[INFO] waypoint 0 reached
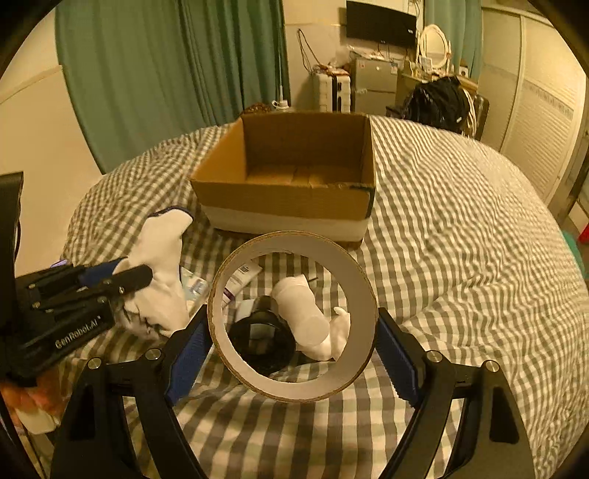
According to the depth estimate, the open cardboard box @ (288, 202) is 24.6 cm from the camera.
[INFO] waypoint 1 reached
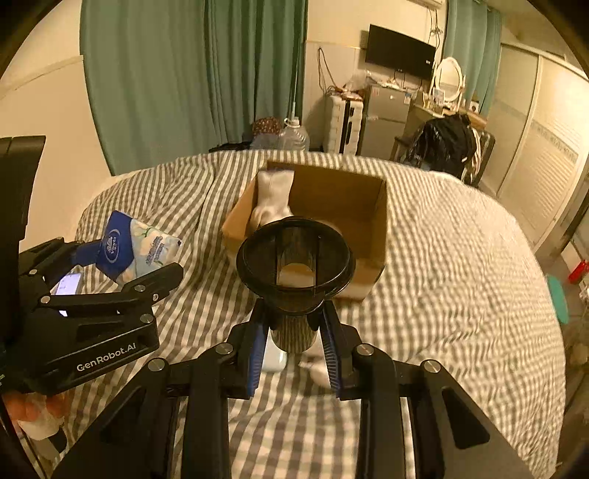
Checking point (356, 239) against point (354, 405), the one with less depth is point (354, 405).
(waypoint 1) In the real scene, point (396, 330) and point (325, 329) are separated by 27.7 cm, point to point.
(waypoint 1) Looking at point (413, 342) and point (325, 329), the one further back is point (413, 342).
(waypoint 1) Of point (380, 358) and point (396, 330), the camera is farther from point (396, 330).
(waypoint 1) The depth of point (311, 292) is 8.9 cm.
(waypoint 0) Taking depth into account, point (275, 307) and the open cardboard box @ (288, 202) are 11.3 cm apart.
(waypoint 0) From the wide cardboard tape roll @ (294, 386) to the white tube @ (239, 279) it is 18.6 cm.
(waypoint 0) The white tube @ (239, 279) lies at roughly 27.5 cm from the camera.
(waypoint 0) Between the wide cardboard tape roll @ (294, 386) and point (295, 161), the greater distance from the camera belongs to point (295, 161).
